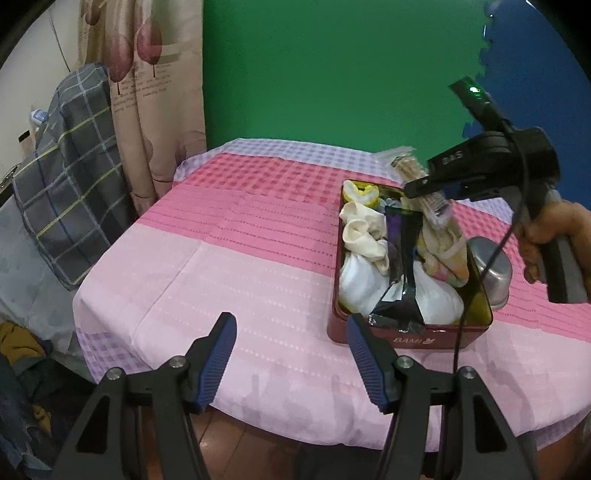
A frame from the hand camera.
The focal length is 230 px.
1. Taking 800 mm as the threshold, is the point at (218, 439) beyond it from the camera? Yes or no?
No.
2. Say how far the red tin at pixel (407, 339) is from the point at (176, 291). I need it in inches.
Roughly 10.1 in.
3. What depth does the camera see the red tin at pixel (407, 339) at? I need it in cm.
Roughly 18.1 cm.
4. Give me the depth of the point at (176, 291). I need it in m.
Roughly 0.244 m.
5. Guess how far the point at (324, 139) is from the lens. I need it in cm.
Roughly 58.0 cm.
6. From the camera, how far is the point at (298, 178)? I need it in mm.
Roughly 442 mm.
